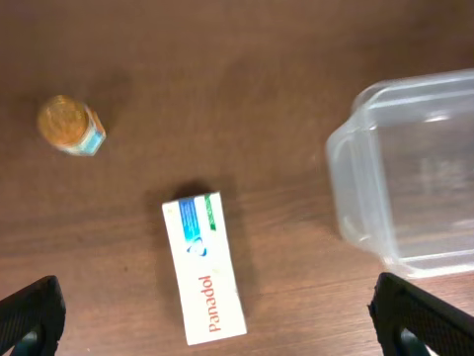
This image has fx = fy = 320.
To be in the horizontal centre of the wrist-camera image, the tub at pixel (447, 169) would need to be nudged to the left.
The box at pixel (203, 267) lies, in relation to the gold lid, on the right side of it in the image.
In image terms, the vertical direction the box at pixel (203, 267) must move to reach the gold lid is up.
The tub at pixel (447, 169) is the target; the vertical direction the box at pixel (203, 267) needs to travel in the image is up.
